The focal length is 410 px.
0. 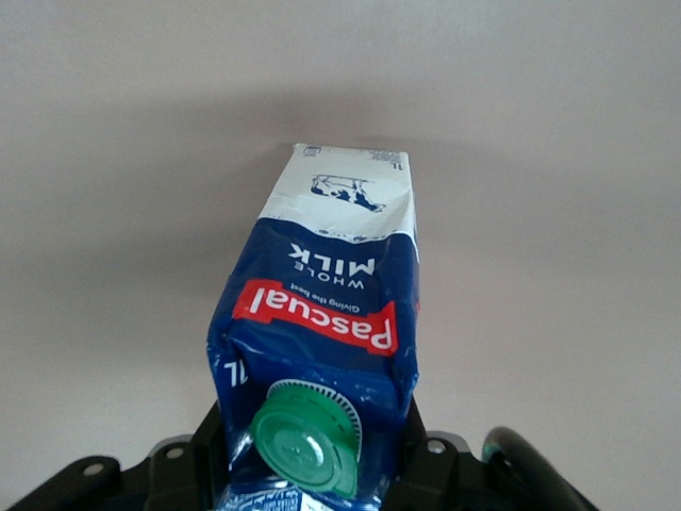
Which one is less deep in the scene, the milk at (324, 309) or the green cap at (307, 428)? green cap
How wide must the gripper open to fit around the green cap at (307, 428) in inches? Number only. 1.2
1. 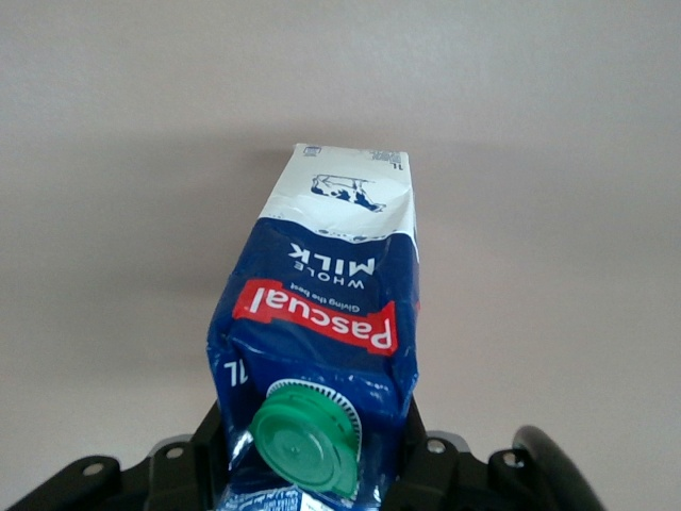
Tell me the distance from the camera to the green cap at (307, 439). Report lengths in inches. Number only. 4.1
